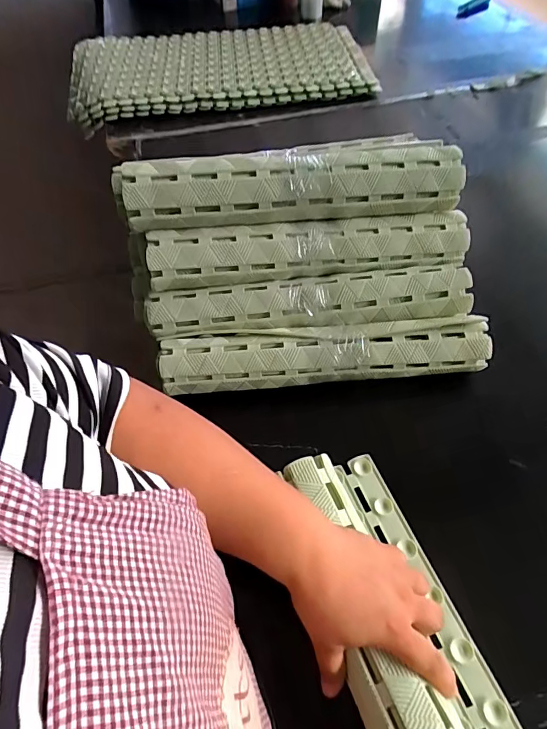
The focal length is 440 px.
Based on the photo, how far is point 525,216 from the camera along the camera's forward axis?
0.829 metres

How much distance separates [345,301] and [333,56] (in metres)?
0.845

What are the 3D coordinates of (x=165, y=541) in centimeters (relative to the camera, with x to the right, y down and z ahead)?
(-5.5, 9.1, 22.5)

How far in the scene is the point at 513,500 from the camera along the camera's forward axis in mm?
517

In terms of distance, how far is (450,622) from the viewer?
0.408 meters

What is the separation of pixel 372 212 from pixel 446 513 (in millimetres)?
382

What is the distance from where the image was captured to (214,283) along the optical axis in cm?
54.0

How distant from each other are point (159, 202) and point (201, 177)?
55 millimetres

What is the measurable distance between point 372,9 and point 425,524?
161.6 centimetres

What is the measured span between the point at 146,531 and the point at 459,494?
0.442m

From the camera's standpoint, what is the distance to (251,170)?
19.73 inches

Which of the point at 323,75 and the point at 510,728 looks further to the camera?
the point at 323,75

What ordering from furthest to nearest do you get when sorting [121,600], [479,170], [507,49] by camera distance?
[507,49] → [479,170] → [121,600]

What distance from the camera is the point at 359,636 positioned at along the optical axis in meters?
0.337

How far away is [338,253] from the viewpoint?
534 mm

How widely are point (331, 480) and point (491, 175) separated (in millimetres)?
756

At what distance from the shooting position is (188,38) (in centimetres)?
122.3

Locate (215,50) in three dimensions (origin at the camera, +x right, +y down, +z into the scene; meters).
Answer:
(-0.139, -0.760, 1.061)

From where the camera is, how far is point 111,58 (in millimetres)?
1028

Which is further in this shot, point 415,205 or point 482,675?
point 415,205

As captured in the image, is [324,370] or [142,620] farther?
[324,370]

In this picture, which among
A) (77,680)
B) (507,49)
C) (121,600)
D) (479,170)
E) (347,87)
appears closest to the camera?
(77,680)

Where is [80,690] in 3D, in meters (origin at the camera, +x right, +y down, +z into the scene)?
(-0.069, 0.116, 0.156)
